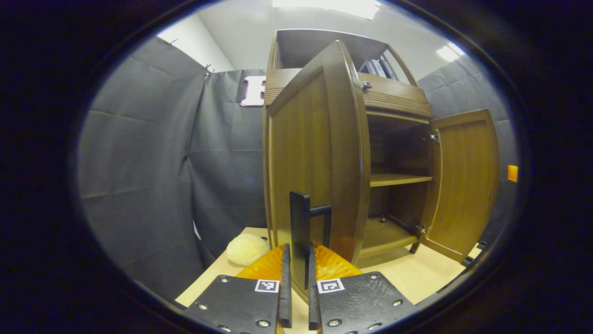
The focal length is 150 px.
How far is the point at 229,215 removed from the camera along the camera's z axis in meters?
0.23

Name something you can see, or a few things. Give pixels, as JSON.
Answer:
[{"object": "pale fluffy ball", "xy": [246, 249]}, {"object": "tabletop", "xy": [417, 273]}]

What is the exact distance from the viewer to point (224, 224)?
0.23 m

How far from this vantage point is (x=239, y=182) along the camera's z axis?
0.751 ft
